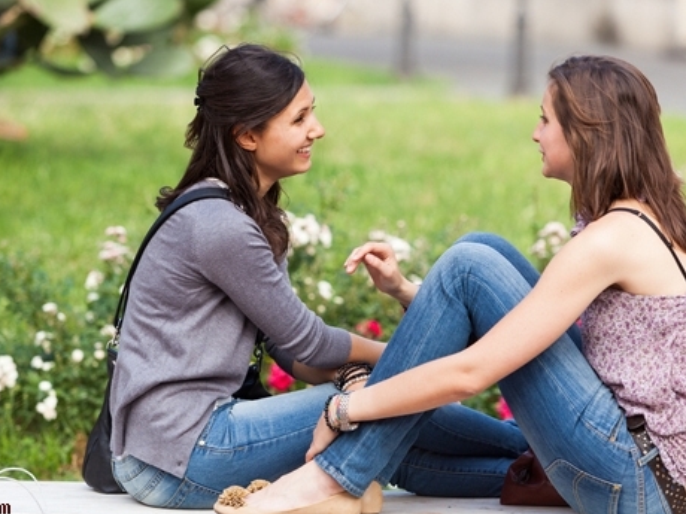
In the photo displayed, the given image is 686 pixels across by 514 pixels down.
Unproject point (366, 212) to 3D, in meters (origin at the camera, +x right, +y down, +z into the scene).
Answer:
(0.11, -0.21, 13.91)

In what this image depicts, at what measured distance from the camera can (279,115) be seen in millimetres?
6438

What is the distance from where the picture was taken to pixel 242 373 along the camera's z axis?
6490mm

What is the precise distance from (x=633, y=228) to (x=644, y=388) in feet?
1.07

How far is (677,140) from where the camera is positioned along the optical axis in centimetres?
1827

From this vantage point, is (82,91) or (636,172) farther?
(82,91)

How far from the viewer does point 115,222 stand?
530 inches

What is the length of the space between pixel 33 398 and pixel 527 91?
15.7 m

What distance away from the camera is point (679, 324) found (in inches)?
236

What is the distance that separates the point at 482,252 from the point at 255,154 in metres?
0.66

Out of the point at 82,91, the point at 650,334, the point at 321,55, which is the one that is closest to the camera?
the point at 650,334

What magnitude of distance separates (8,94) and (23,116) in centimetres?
363

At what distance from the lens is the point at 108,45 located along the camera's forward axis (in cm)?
1637

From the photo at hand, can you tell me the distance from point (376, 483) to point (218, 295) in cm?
53

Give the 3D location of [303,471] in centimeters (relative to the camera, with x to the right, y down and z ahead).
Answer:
(-8, 45, 621)

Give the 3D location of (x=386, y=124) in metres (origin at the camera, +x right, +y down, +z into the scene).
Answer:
(0.30, -0.90, 20.01)

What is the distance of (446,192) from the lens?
1496 cm

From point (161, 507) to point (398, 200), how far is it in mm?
8247

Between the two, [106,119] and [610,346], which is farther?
[106,119]

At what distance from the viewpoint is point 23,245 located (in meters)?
12.5

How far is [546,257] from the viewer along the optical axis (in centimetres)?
938

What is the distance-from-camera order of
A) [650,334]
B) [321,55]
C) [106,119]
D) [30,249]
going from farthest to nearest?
[321,55], [106,119], [30,249], [650,334]

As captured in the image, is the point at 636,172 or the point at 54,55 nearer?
the point at 636,172
